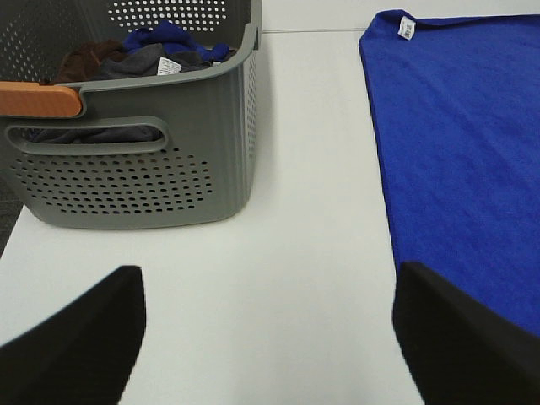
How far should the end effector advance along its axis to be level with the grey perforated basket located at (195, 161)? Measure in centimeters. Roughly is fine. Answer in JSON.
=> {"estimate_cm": 24}
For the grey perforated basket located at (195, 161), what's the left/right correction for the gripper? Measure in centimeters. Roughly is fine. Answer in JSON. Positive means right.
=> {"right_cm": -6}
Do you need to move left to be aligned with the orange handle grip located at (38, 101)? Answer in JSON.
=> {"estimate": true}
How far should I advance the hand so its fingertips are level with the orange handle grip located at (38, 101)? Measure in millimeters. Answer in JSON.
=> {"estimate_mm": 186}
